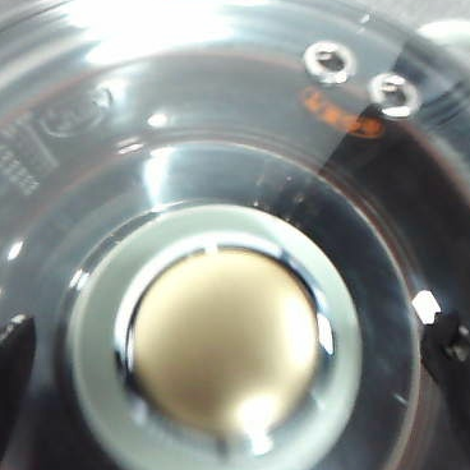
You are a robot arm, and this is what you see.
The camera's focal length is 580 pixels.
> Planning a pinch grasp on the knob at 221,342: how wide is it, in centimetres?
4.1
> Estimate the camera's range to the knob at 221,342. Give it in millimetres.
124
